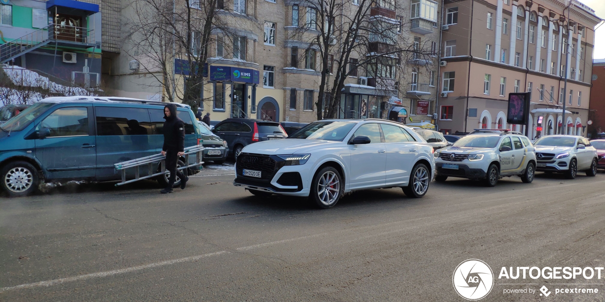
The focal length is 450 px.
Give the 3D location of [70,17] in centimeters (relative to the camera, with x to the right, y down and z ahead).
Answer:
(-1629, -943, 3145)

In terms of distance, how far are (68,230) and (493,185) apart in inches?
468

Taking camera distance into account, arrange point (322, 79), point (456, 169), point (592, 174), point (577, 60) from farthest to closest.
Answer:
point (577, 60) > point (322, 79) > point (592, 174) > point (456, 169)

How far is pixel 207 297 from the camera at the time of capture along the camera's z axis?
3.93 metres

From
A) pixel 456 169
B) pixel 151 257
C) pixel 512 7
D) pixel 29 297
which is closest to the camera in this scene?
pixel 29 297

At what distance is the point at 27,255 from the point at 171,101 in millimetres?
14004

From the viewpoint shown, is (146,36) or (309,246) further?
(146,36)

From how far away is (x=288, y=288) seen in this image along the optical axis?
4.24 meters

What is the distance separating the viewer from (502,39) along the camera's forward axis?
51.5 m

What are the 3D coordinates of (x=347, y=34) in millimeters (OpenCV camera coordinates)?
(2345, -6038, 23141)

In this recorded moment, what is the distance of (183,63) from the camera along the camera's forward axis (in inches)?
1009

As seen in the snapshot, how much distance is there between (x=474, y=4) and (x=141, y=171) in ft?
150

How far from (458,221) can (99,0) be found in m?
32.3

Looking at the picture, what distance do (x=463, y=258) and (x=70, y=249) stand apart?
4.62 m

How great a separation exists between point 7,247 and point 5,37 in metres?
29.2

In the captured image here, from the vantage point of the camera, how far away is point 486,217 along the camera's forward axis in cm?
806

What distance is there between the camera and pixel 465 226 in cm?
724

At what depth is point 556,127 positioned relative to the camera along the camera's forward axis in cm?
6162

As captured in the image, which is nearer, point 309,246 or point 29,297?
point 29,297

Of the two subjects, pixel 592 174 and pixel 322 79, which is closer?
pixel 592 174

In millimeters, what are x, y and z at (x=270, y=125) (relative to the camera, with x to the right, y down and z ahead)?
(-1295, -1051, 18375)

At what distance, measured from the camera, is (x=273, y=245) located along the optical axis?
5.65 m

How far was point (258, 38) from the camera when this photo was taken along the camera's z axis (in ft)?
107
